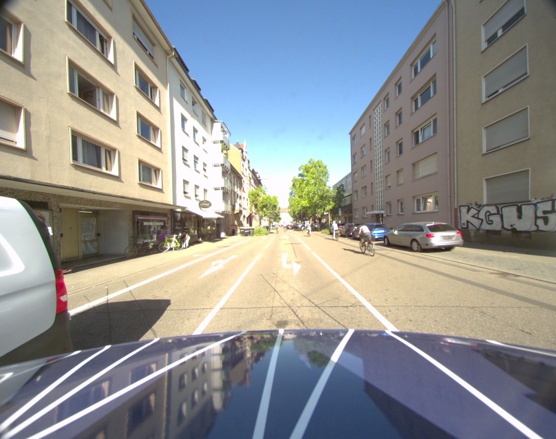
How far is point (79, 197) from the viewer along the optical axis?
26.1 feet

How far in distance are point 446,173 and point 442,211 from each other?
2503 millimetres

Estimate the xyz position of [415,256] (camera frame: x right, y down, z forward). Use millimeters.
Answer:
(6785, 1816, 10080)

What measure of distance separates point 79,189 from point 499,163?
1934 centimetres

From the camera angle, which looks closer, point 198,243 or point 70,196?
point 70,196

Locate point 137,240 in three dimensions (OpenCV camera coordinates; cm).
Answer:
(-724, 109, 1077)

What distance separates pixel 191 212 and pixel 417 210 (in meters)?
18.6

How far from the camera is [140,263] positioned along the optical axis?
10.2 metres

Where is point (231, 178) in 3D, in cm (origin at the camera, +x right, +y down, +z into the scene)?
(-751, -649, 3375)

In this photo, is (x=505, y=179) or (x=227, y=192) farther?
(x=227, y=192)

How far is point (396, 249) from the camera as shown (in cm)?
1210

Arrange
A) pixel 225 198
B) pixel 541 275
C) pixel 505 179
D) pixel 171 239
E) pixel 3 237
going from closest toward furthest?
pixel 3 237
pixel 541 275
pixel 505 179
pixel 171 239
pixel 225 198

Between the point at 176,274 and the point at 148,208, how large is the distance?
7.22 meters

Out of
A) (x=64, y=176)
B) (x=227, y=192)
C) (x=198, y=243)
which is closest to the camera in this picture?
(x=64, y=176)

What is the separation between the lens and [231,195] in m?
33.7

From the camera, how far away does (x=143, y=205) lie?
11151 millimetres

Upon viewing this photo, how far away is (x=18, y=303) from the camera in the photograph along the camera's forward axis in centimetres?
154

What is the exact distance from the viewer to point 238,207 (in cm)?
3423

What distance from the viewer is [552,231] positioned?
8.23 meters

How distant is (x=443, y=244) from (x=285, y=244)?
10321 mm

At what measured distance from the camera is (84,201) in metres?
8.79

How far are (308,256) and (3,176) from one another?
10929mm

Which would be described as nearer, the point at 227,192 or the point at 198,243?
the point at 198,243
